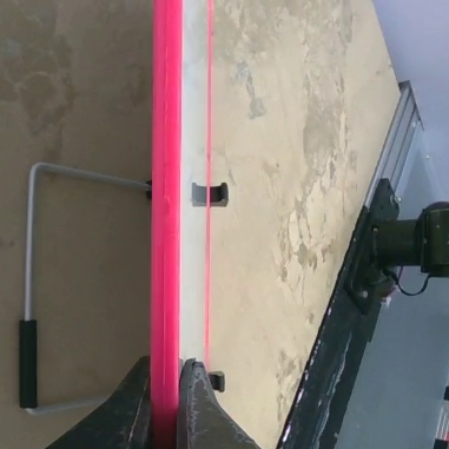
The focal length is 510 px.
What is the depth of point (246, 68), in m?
0.477
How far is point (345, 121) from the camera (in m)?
0.648
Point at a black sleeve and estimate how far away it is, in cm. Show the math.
Location: (30, 354)
Endpoints: (28, 321), (28, 407)
Span in the image = 407 - 321 = 86 px
Physical span ≈ 5.2 cm
Depth = focal length * physical span / span in the image = 510 * 5.2 / 86 = 30.8 cm
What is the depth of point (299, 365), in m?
0.568
